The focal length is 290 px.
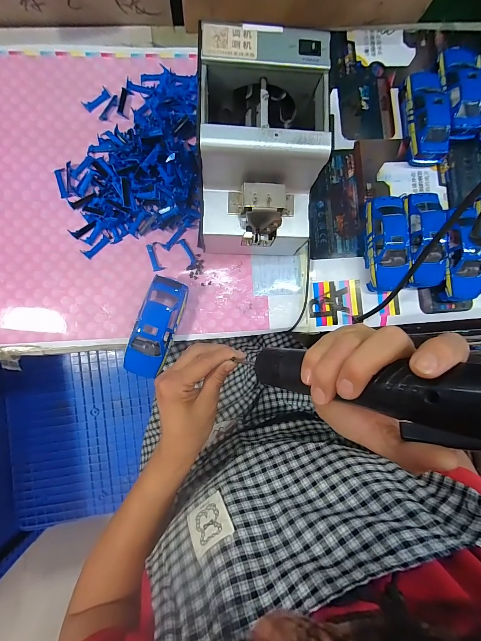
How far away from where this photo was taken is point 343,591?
190mm

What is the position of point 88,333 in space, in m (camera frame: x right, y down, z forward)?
(-0.203, 0.018, 0.388)

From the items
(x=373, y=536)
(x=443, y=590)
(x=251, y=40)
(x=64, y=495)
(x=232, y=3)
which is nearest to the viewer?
(x=443, y=590)

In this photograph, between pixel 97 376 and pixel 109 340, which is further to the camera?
pixel 97 376

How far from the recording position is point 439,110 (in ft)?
1.304

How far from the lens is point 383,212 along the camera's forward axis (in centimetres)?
38.7

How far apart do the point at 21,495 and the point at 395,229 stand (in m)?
1.094

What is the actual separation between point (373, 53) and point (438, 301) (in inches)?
14.91

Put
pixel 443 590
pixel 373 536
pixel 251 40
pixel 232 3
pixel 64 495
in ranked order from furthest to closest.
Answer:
pixel 64 495 → pixel 232 3 → pixel 251 40 → pixel 373 536 → pixel 443 590

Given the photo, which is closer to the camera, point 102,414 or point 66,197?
point 66,197

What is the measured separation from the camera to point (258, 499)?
280 millimetres

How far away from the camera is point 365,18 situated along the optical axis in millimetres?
421

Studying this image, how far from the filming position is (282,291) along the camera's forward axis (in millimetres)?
408

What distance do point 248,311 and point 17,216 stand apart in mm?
330

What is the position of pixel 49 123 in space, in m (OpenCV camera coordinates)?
(-0.257, -0.265, 0.392)

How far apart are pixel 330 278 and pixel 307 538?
0.304 meters

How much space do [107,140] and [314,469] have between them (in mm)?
472

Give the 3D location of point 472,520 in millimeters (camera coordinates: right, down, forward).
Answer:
(176, 152, 221)

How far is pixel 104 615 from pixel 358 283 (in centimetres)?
49.9

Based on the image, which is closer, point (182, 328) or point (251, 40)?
point (251, 40)

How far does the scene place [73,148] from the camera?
39.4 centimetres

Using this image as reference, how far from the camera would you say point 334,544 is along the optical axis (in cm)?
22.9

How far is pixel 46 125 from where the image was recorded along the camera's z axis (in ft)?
1.287
